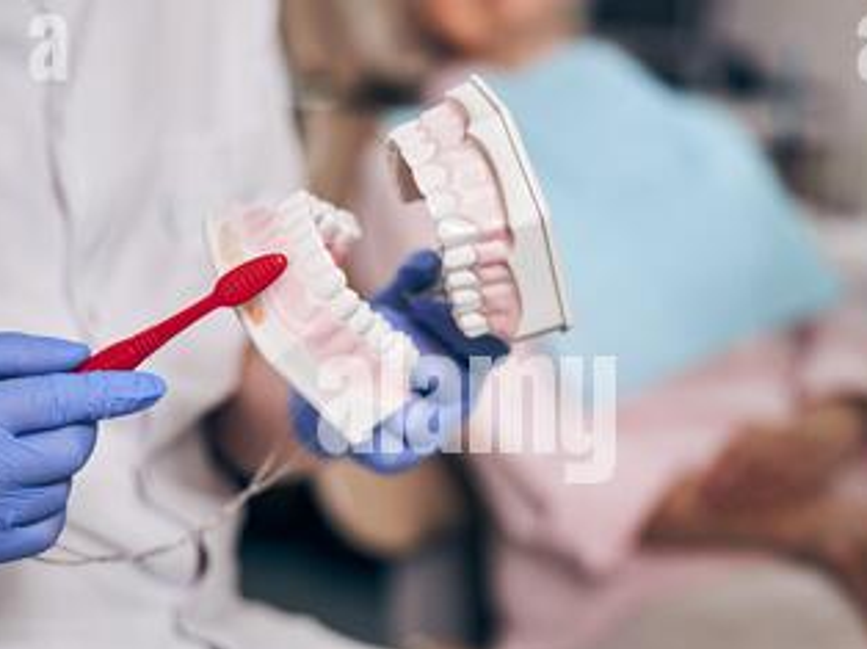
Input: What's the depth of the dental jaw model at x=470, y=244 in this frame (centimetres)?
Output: 107.7 cm
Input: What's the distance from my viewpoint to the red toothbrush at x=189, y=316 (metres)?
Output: 1.073 m
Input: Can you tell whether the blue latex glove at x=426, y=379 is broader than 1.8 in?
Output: Yes
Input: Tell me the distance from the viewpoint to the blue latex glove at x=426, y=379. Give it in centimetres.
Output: 114.4 cm
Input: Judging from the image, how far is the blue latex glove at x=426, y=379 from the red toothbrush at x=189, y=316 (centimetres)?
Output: 13.1 cm
